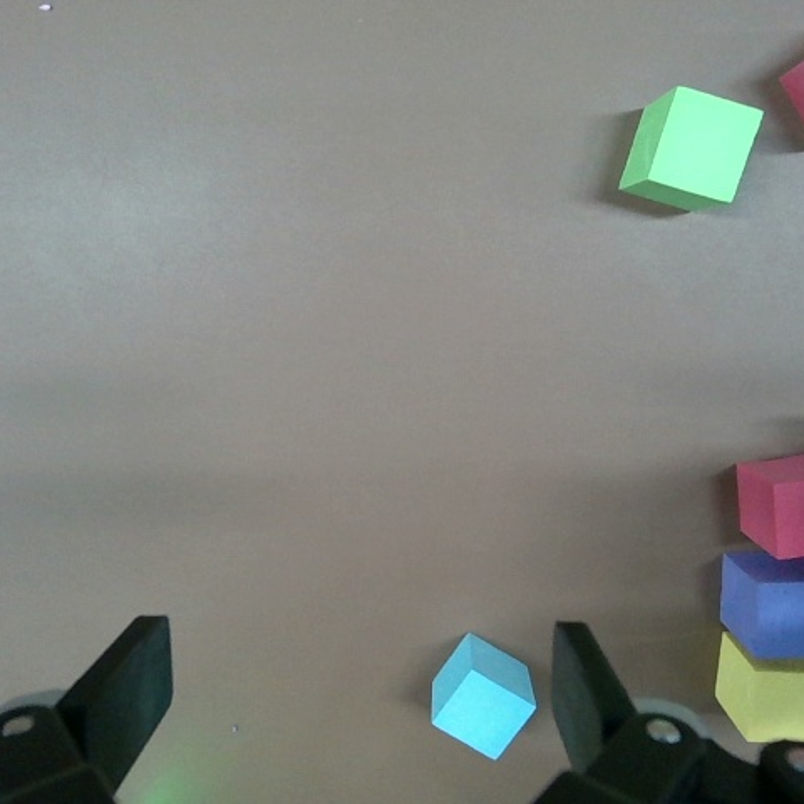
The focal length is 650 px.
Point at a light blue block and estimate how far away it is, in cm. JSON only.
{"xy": [483, 690], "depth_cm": 50.6}
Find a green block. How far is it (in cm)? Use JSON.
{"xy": [694, 138], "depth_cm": 42.4}
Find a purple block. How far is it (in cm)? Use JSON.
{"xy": [779, 603], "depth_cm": 48.0}
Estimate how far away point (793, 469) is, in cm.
48.8
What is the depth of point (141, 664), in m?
0.136
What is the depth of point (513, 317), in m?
0.508
